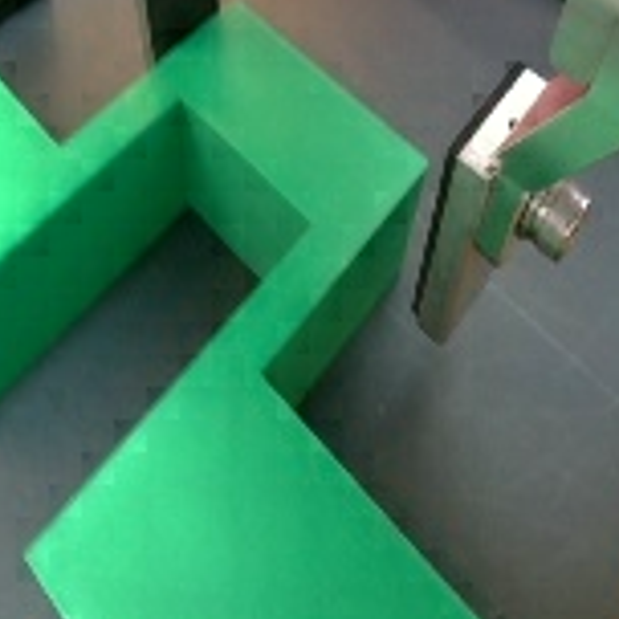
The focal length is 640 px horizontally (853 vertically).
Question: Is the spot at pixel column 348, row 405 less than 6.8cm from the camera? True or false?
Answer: False

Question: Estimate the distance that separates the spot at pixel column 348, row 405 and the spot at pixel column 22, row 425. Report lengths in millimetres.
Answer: 74mm

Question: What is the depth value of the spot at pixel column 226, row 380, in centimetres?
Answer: 11.5cm

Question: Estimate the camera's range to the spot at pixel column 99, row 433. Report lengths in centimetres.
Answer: 14.1cm

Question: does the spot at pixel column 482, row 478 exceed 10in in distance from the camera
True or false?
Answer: False

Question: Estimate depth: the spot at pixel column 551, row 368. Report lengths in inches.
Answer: 6.2in

